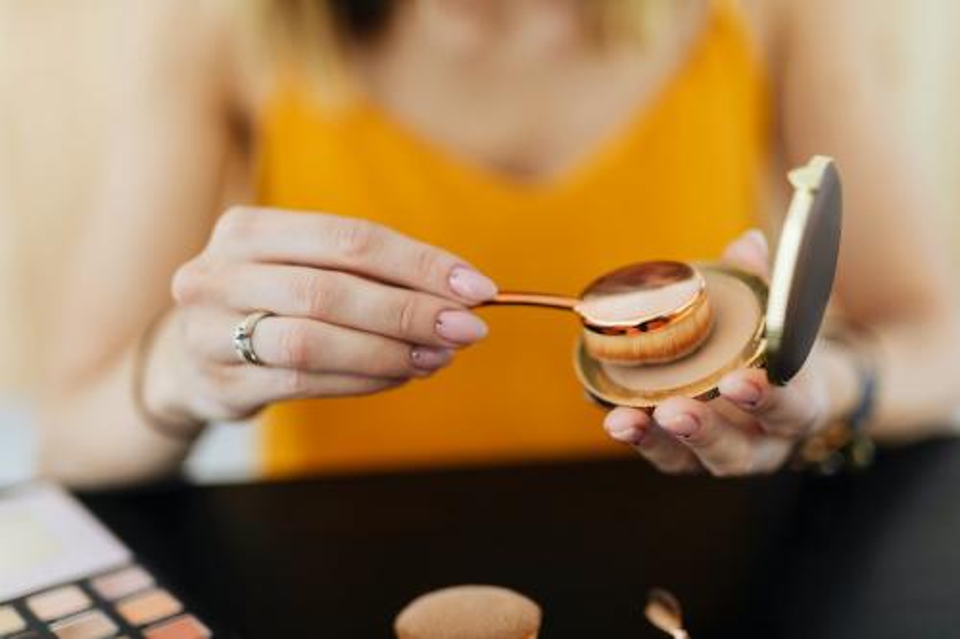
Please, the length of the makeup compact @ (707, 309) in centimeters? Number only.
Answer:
9.3
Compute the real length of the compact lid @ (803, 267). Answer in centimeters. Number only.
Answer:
6.6
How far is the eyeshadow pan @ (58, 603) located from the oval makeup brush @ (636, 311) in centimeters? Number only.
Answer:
22.6
